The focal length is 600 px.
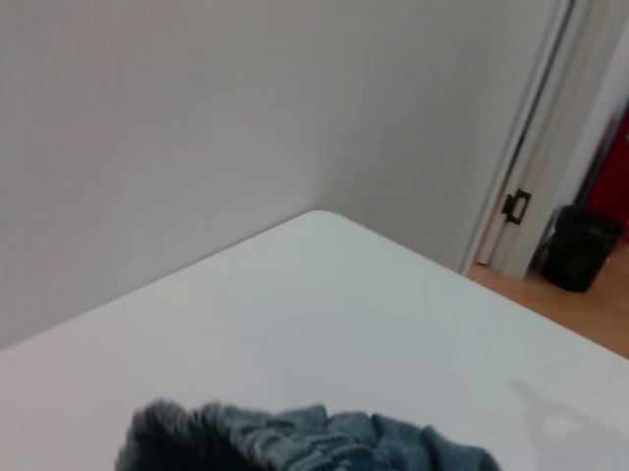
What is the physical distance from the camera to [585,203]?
101.18 inches

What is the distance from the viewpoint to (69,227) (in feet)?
1.296

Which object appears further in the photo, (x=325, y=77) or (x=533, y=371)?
(x=325, y=77)

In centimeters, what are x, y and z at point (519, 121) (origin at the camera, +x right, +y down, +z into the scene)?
(41.4, -23.0, 118.5)

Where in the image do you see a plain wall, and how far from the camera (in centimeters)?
(197, 118), 44.7 centimeters

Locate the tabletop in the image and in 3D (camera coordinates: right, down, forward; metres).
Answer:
(324, 313), at (0.014, 0.063, 0.497)

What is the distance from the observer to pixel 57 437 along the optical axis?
0.346 m

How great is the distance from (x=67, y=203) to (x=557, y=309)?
1982mm

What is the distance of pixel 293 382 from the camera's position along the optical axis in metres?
0.419

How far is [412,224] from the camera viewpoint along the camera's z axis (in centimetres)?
95.4

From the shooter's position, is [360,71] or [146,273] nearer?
[146,273]

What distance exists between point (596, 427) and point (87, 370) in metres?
0.357

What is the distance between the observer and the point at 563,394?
462mm

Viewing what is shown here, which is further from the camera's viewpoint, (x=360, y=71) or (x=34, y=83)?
(x=360, y=71)

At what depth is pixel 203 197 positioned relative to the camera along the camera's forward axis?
0.495 metres

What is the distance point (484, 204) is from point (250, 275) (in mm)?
857

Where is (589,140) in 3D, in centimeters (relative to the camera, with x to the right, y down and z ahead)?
(97.1, -33.7, 209.2)

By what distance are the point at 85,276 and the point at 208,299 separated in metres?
0.100

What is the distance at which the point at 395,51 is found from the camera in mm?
653
